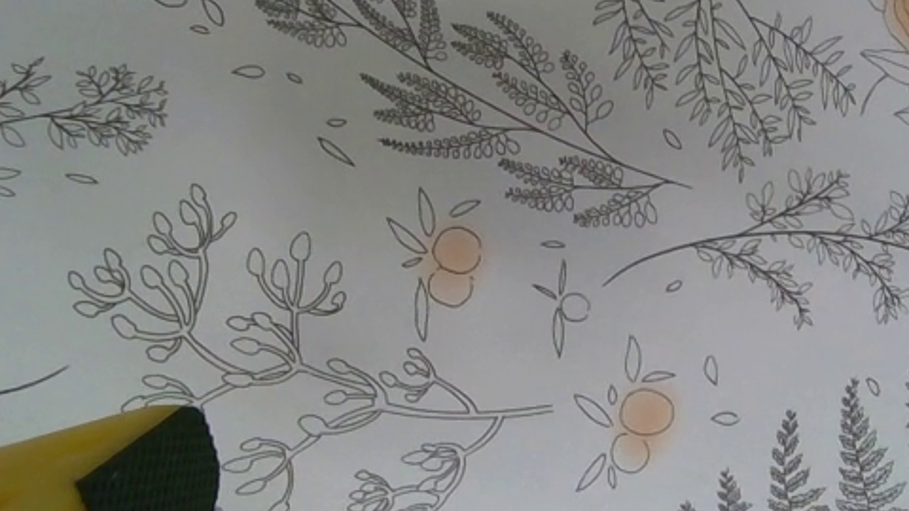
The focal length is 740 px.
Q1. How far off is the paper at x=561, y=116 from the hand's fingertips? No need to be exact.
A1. That's about 0.08 m.

